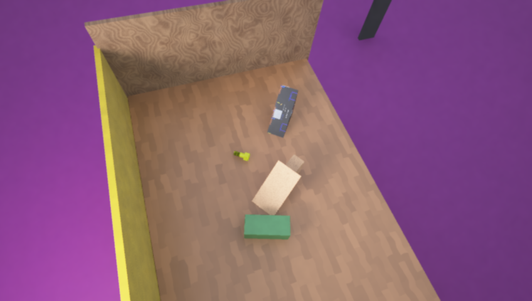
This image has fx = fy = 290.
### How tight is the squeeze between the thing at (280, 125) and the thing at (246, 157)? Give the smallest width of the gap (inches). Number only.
5.4

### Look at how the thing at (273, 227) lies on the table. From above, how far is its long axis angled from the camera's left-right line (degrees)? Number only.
1

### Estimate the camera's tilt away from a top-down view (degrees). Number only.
29

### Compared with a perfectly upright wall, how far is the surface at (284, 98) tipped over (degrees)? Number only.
44

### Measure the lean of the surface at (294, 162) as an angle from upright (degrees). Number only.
90

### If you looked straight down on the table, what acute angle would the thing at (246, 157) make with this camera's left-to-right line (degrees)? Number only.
17

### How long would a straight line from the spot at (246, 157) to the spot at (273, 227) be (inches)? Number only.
12.2

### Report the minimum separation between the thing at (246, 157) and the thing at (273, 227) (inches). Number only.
9.3

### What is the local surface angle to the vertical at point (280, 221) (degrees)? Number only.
90

